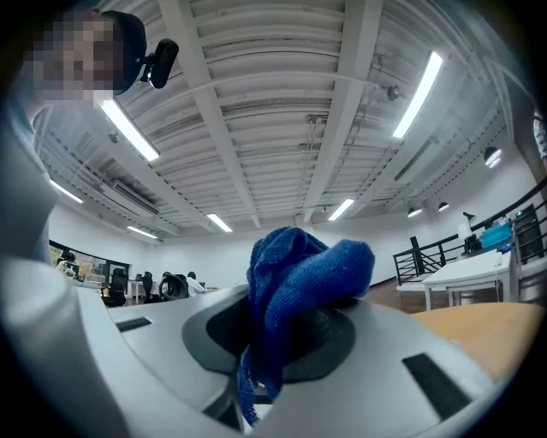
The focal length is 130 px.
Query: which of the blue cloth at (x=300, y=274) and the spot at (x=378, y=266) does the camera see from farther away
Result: spot at (x=378, y=266)
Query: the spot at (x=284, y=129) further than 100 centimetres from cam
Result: yes
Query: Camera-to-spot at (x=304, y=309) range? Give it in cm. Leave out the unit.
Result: 7
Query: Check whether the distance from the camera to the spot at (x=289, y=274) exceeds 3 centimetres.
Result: yes
